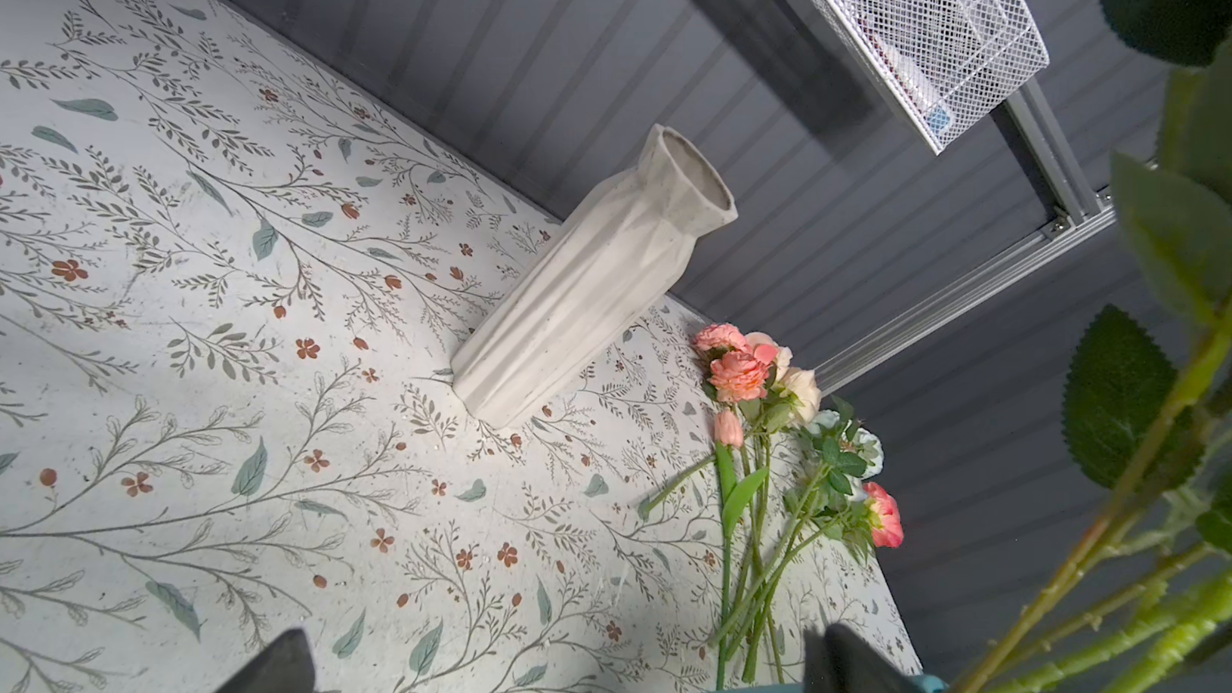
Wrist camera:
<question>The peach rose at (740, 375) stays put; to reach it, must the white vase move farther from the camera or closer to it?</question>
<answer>farther</answer>
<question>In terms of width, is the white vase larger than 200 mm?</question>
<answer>no</answer>
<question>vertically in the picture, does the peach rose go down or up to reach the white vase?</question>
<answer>up</answer>
